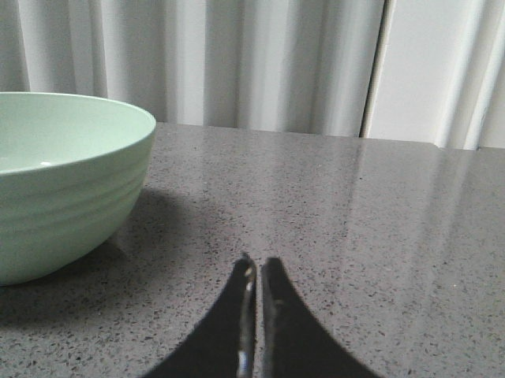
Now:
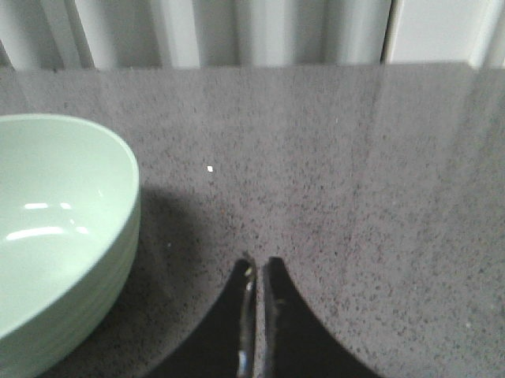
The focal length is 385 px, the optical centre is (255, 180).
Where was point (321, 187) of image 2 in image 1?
[304, 202]
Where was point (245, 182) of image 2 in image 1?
[235, 193]
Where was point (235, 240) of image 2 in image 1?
[223, 226]
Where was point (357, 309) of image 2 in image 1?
[332, 277]
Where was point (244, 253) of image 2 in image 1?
[231, 235]
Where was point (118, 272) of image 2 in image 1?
[127, 187]
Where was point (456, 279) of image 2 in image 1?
[423, 267]
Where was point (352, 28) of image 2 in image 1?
[335, 107]
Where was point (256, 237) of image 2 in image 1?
[243, 226]
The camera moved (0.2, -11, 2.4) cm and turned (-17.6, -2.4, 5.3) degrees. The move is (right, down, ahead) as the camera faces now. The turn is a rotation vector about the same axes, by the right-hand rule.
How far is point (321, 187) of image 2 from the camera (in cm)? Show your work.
In image 1: (304, 202)
Lens distortion: small
Corrected for the turn = (304, 202) rotated by (17.6, 2.4, -5.3) degrees = (319, 76)
Parallax in y = 76 - 187 = -111 px
Pixels from centre = 76 - 180 = -104 px
Depth = (focal length × move down - pixels from centre × move ahead) / parallax = (385 × (-11) - (-104) × 2.4) / (-111) = (-4235 - (-249.6)) / (-111) = -3985.4 / (-111) = 35.9 cm
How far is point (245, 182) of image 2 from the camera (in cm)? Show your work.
In image 1: (235, 193)
Lens distortion: small
Corrected for the turn = (235, 193) rotated by (17.6, 2.4, -5.3) degrees = (246, 73)
Parallax in y = 73 - 182 = -109 px
Pixels from centre = 73 - 180 = -107 px
Depth = (focal length × move down - pixels from centre × move ahead) / parallax = (385 × (-11) - (-107) × 2.4) / (-109) = (-4235 - (-256.8)) / (-109) = -3978.2 / (-109) = 36.5 cm
